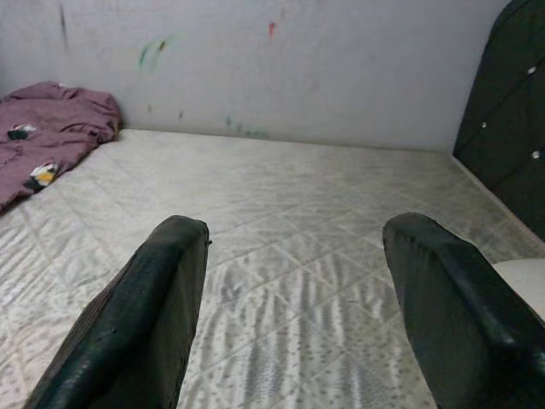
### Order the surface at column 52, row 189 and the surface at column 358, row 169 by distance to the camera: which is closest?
surface at column 52, row 189

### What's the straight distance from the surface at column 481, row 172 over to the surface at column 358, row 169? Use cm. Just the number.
36.1

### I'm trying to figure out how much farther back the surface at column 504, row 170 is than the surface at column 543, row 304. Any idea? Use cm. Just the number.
49.1

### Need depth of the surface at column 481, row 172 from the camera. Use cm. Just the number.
106.9

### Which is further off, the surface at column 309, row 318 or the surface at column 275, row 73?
surface at column 275, row 73

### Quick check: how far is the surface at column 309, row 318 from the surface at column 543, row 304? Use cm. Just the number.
32.2

